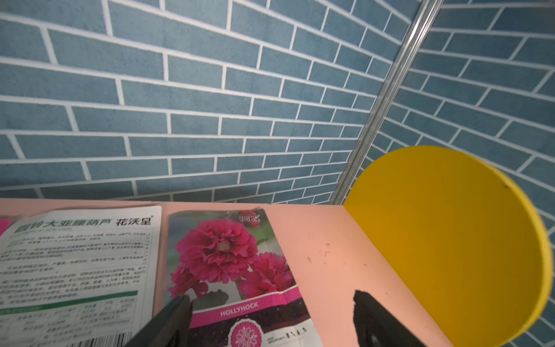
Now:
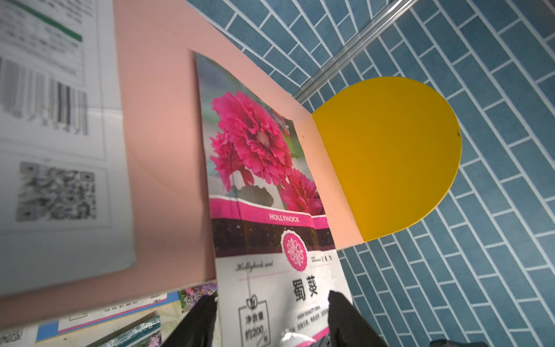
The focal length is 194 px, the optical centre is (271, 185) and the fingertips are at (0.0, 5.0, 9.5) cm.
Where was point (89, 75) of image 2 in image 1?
[136, 316]
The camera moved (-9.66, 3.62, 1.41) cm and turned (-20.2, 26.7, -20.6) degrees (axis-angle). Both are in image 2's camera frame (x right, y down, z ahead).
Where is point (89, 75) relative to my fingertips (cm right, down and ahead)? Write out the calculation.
Match in image 1: (136, 316)
Lens distortion: small
Corrected for the turn = (136, 316) rotated by (20.2, -26.7, 20.6) degrees = (-90, 188)
Shift in x = -90 - 89 = -179 px
Pixels from centre = -90 - 271 = -361 px
Depth = (focal length * move right - pixels from centre * move ahead) / shift = (194 * (-9.66) - (-361) * 1.41) / (-179) = (-1874.04 - (-509.01)) / (-179) = -1365.03 / (-179) = 7.6 cm
Right of the camera: about -7.1 cm
Down from the camera: about -4.1 cm
From the fingertips = (right, down, depth) - fingertips = (-7.1, -4.1, 7.6) - (0.0, 5.0, 9.5) = (-7.1, -9.1, -1.9) cm
Would closing now pinch that exact spot? no
